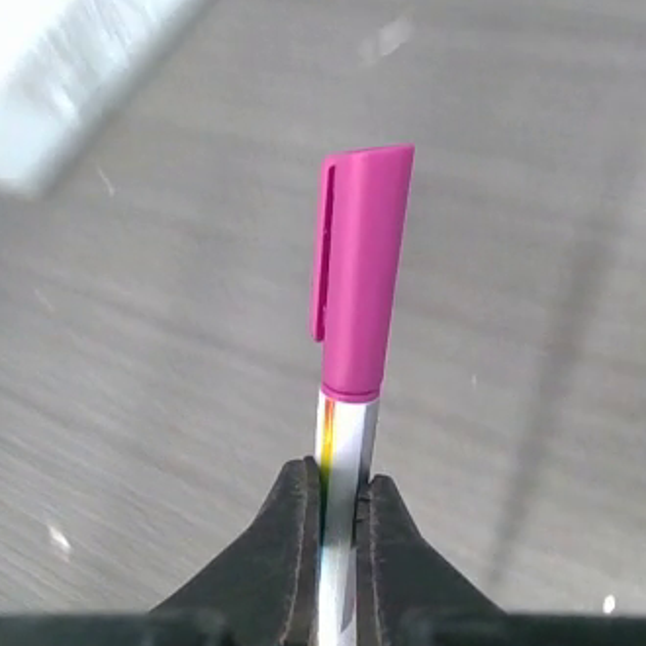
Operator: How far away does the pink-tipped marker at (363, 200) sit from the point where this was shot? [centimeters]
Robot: That's 11.4cm.
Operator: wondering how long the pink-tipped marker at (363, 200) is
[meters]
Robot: Looks like 0.041m.
